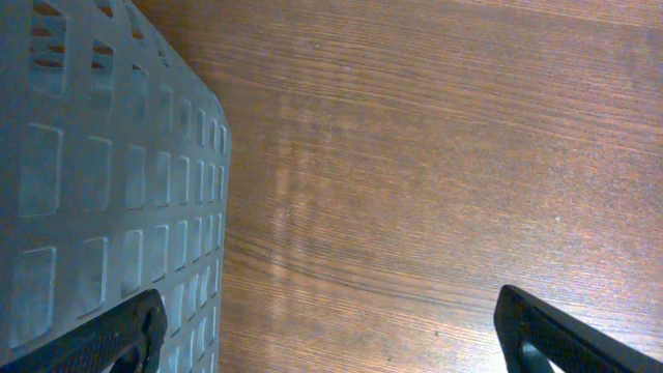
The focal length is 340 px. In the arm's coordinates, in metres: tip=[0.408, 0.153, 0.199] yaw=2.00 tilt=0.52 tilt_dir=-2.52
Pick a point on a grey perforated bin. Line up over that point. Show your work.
Grey perforated bin: pixel (116, 134)
Spot straight below the gripper: (356, 236)
Error right in the image ~ -0.086 m
Error up in the image ~ 0.056 m
Image right, in the arm's axes = (cos(yaw), sin(yaw)) = (cos(2.00), sin(2.00)) = (-0.416, 0.909)
Image up, in the arm's axes = (-sin(yaw), cos(yaw)) = (-0.909, -0.416)
Move = error right * image right + error up * image up = -0.086 * (-0.416, 0.909) + 0.056 * (-0.909, -0.416) = (-0.015, -0.101) m
Goal = tip + move = (0.408, 0.153) + (-0.015, -0.101) = (0.393, 0.052) m
Distance to move = sqrt((-0.015)**2 + (-0.101)**2) = 0.102 m
Already lined up (within 0.02 m)? 0.102 >= 0.02, so no
